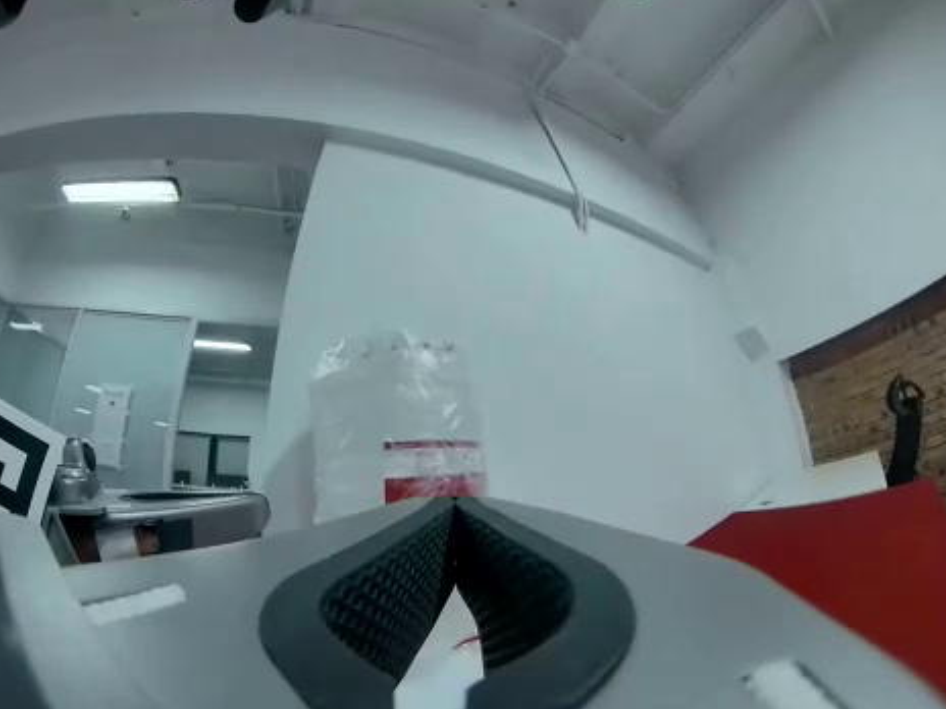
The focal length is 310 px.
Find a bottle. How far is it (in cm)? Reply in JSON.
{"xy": [394, 426], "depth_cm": 35.9}
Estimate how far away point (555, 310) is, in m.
0.91
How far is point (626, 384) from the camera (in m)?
0.91
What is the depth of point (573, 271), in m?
1.02
